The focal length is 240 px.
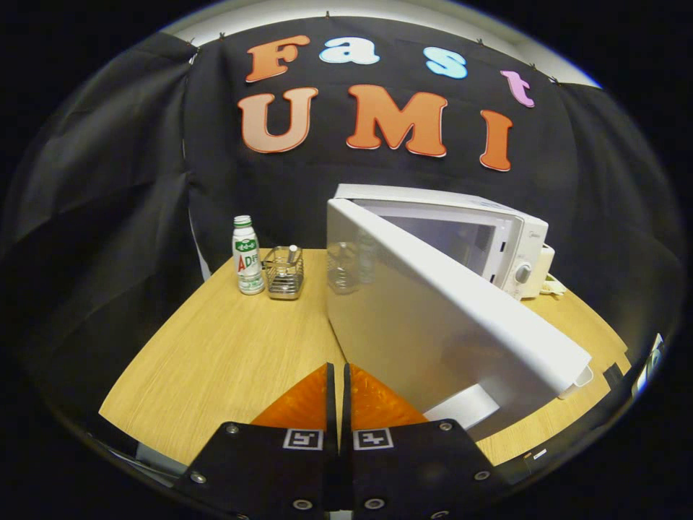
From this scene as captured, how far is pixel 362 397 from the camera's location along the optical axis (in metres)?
0.099

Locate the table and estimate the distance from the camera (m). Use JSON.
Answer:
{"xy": [229, 354], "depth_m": 0.315}

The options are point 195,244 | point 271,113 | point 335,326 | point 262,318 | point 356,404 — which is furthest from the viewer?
point 195,244

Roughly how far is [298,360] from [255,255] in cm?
26.9

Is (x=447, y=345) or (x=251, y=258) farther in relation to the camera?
(x=251, y=258)

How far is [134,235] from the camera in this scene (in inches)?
20.47

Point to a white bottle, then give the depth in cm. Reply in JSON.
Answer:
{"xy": [247, 256], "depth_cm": 46.0}

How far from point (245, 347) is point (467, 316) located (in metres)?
0.350

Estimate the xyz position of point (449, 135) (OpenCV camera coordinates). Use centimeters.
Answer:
(36.6, -50.6, 66.7)

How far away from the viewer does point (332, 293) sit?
364 mm

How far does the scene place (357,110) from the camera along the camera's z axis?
638 millimetres

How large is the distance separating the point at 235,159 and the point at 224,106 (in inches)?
10.74

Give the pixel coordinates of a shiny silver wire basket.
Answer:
(284, 274)

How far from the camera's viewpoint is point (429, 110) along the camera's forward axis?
2.047 ft

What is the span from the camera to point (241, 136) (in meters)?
0.684

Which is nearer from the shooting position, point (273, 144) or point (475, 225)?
point (475, 225)

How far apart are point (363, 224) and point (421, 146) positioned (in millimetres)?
667

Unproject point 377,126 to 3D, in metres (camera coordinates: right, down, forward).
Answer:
(0.109, -0.509, 0.665)

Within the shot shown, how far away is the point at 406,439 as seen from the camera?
58mm

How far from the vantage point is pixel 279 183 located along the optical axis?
0.769m
